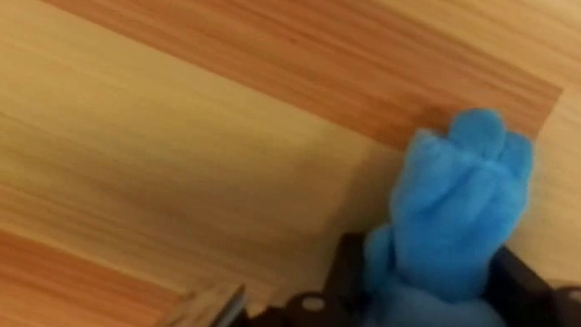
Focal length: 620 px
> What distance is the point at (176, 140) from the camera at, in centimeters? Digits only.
16
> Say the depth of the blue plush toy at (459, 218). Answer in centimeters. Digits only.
14
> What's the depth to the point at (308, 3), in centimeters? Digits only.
15
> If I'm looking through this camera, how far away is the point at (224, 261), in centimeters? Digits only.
17
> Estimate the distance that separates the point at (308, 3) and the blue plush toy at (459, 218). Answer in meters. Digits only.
0.06
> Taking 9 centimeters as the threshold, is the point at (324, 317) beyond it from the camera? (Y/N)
Y
